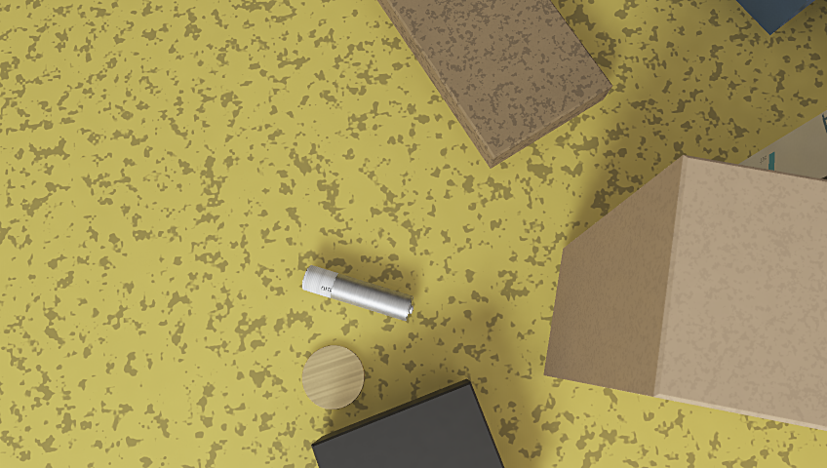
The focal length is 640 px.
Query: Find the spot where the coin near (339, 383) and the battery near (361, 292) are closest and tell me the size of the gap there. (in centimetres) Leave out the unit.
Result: 1.7
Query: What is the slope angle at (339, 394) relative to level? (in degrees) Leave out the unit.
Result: 0
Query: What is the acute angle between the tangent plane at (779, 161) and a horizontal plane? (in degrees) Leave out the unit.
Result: 90
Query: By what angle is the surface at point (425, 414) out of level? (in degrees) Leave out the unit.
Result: 0
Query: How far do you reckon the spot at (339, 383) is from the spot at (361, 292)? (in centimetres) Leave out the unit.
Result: 3.8
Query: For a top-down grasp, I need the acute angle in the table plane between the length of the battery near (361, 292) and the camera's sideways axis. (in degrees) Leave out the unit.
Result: 17
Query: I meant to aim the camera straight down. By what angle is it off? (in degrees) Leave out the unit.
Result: 11
